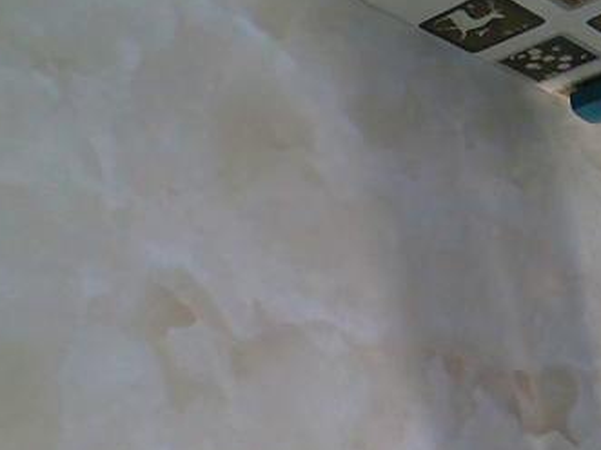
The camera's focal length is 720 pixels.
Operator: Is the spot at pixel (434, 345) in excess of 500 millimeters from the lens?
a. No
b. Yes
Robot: a.
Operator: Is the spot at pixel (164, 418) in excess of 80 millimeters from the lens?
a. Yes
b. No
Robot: a.
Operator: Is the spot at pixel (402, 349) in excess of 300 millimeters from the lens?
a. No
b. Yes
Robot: a.
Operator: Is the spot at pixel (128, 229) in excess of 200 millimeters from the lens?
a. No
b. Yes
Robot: a.
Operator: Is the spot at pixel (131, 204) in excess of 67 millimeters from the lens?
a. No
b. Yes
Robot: b.
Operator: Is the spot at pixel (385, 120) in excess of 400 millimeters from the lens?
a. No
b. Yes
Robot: a.
